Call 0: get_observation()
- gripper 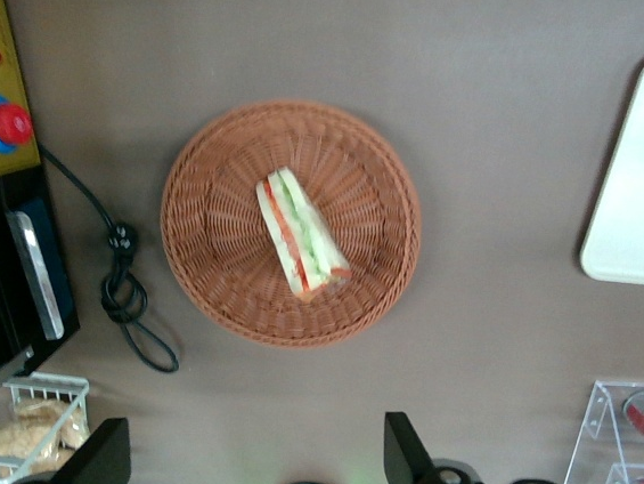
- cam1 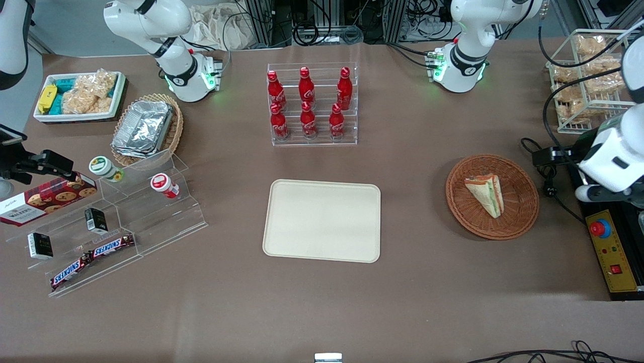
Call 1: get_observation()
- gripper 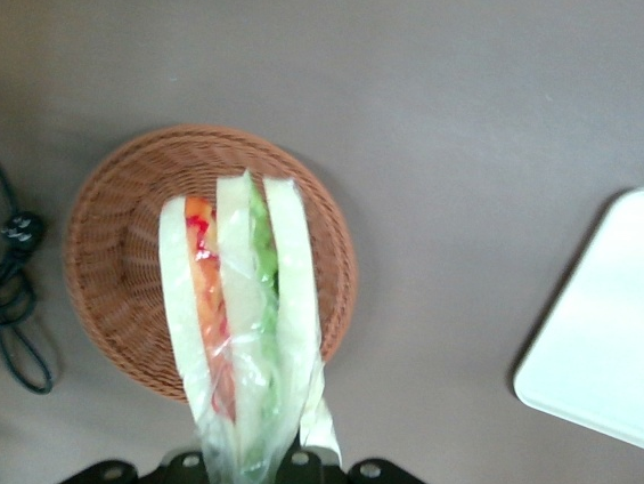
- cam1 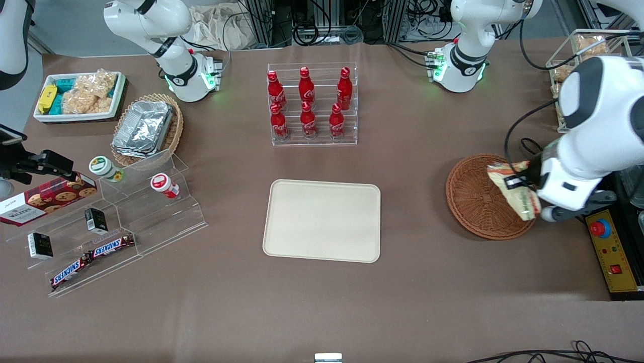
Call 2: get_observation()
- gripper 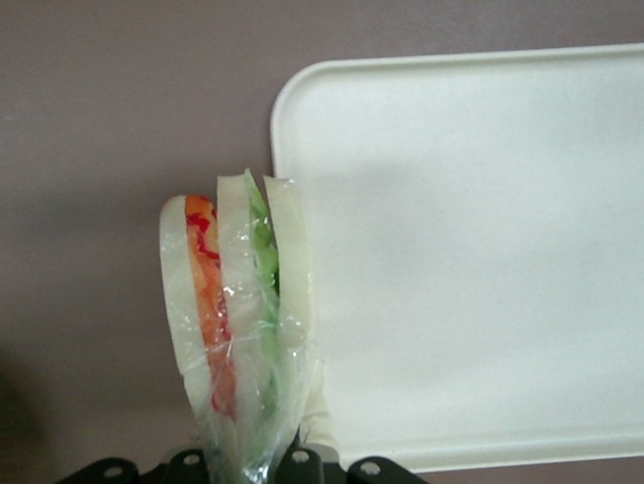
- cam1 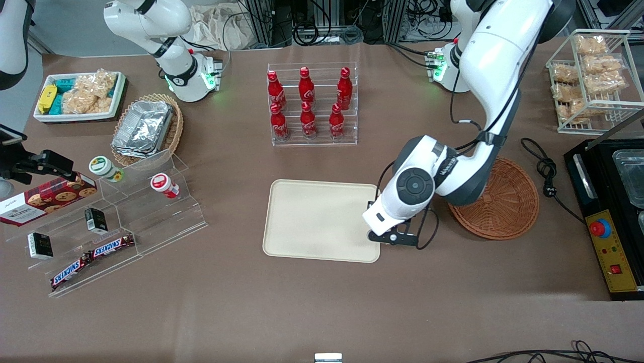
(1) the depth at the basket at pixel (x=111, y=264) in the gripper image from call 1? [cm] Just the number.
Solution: 47.5
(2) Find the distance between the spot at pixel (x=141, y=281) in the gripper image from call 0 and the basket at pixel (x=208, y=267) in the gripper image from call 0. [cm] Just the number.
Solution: 11.0
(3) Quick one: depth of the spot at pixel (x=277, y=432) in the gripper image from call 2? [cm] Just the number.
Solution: 12.3
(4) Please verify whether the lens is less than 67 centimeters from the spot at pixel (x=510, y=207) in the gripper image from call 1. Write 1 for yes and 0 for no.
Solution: 1
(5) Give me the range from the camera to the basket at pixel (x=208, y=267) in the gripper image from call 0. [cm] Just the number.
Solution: 55.1
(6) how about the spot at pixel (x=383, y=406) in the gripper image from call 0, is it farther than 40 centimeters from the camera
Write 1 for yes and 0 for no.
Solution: 1
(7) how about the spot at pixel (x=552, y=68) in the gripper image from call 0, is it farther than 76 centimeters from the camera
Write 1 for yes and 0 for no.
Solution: 0
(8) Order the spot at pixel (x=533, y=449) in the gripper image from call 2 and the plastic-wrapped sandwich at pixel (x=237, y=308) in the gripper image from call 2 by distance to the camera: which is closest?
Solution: plastic-wrapped sandwich at pixel (x=237, y=308) in the gripper image from call 2
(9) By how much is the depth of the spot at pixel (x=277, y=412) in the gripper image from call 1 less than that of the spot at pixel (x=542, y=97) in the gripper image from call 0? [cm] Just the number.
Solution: 36.4
